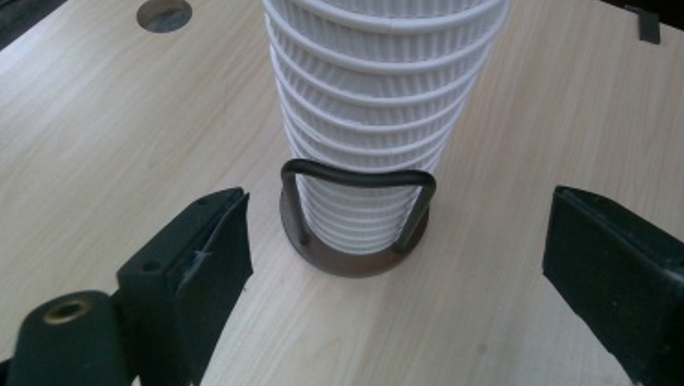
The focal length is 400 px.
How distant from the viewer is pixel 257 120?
330 millimetres

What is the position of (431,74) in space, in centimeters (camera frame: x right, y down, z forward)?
(2.6, -3.5, 11.6)

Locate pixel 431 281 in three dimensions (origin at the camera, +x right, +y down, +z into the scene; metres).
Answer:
(0.063, 0.062, 0.278)

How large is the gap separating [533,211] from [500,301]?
0.079 metres

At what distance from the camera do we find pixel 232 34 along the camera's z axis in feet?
1.214

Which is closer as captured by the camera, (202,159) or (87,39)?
(202,159)

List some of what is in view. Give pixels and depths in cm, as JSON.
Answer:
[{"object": "holder", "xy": [361, 228], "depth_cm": 22.7}]

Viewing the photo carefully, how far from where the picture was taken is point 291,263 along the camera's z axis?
28.1cm

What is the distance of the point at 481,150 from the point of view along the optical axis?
0.326 metres

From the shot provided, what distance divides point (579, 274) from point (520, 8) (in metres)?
0.408

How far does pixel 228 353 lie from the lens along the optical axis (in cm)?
25.6

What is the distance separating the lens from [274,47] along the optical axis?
0.133 metres

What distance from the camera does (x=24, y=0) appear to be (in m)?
1.276

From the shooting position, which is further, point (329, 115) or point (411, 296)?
point (411, 296)

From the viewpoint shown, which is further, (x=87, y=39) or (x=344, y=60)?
(x=87, y=39)

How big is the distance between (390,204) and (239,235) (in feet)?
0.380

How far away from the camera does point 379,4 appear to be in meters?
0.096

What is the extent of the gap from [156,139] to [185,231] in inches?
10.70
